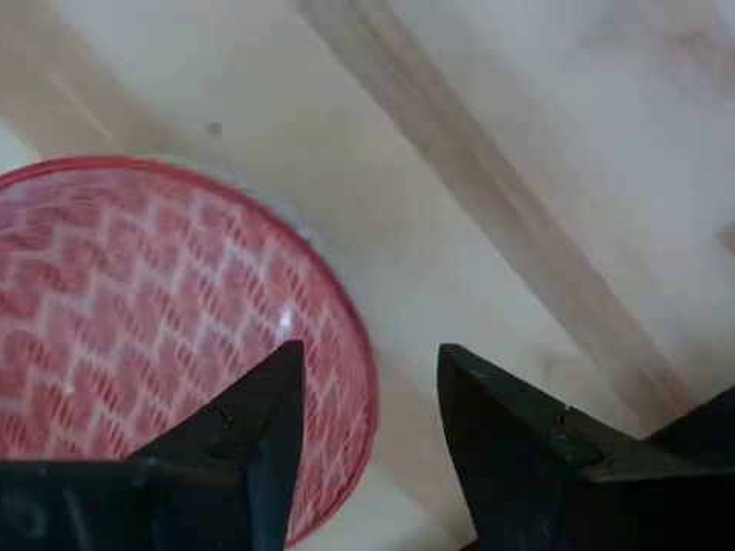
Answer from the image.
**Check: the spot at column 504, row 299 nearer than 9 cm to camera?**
nope

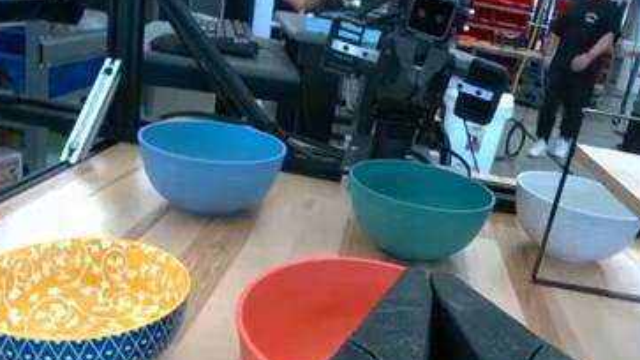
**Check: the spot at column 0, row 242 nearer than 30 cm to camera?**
nope

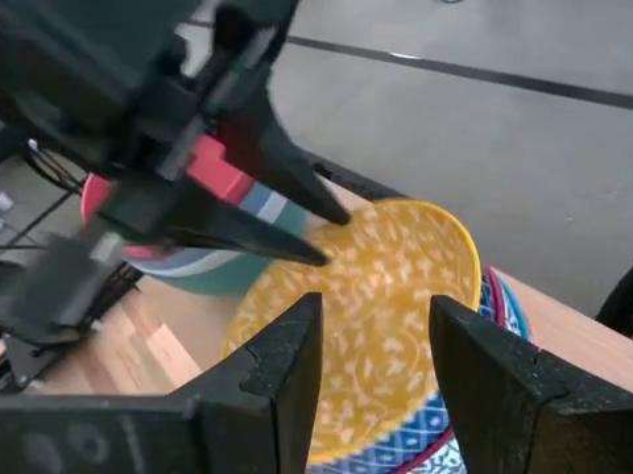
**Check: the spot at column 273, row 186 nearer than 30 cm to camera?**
yep

